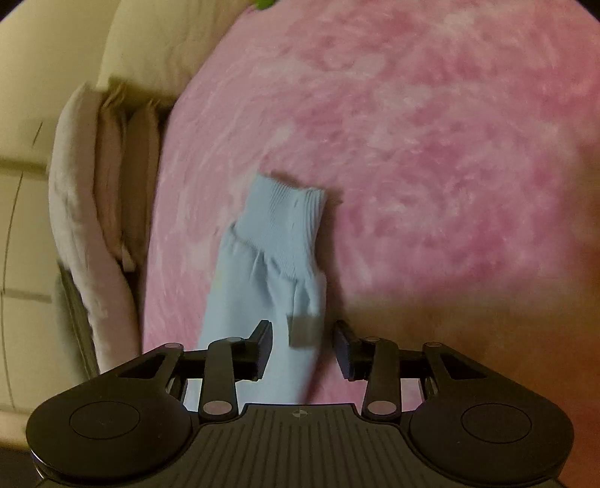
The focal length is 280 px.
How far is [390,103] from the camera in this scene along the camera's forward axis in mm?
145

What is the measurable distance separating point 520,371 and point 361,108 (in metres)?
0.173

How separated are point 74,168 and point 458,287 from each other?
0.569 m

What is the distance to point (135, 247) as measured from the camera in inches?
18.64

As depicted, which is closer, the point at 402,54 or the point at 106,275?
the point at 402,54

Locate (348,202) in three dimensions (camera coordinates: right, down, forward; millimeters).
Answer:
(33, -35, 161)

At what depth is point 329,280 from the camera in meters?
0.153

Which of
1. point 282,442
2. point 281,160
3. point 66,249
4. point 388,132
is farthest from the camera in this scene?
point 66,249

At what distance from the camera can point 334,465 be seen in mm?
42

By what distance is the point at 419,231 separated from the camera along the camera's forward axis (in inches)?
5.02

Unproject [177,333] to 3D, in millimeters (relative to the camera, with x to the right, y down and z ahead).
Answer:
(-149, 92, 337)

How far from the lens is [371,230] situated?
14.8cm

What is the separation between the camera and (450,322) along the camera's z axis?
11.1 cm

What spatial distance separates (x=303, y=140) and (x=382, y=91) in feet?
0.232

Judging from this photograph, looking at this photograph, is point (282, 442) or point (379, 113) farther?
point (379, 113)

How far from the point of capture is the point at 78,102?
34.2cm

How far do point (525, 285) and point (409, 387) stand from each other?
0.222ft

